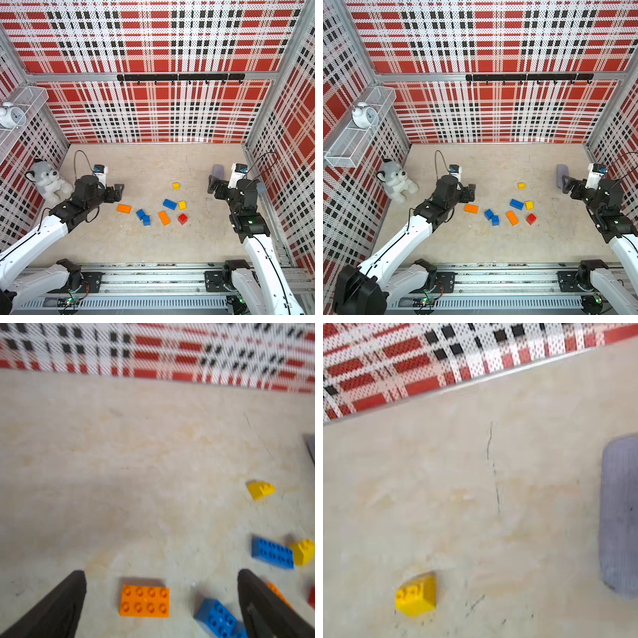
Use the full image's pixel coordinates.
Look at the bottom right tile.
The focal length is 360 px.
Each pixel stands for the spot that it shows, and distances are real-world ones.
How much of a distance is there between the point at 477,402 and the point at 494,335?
0.364 feet

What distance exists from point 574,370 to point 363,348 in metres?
0.351

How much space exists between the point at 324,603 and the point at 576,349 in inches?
19.65

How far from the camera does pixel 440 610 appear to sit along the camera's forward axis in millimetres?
389

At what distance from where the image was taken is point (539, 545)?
0.388 metres

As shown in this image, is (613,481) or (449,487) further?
(449,487)

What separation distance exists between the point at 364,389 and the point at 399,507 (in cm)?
28.3

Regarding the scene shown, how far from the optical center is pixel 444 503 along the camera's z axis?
47.2cm

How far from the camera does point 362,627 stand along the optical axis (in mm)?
414

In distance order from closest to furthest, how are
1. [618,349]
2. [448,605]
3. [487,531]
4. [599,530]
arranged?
[599,530] → [448,605] → [487,531] → [618,349]

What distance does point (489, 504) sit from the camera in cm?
44.3

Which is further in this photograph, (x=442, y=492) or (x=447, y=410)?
(x=447, y=410)

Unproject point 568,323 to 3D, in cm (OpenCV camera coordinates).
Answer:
(14.0, -23.1, 54.8)

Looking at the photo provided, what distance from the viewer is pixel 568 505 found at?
0.400m

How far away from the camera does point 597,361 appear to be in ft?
1.692

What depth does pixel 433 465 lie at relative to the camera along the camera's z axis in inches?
20.39

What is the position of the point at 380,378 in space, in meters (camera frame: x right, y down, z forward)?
(-0.178, -0.174, 0.652)
